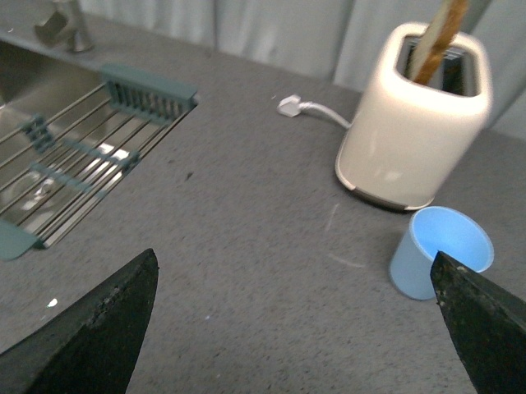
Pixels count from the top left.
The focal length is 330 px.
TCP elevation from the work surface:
23.9 centimetres
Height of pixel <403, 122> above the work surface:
13.5 centimetres
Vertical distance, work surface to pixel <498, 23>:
16.8 centimetres
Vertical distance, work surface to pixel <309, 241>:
0.0 centimetres
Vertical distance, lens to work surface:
32.6 centimetres
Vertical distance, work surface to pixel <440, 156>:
10.4 centimetres
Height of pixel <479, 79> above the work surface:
16.7 centimetres
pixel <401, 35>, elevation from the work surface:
16.9 centimetres
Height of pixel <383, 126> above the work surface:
12.2 centimetres
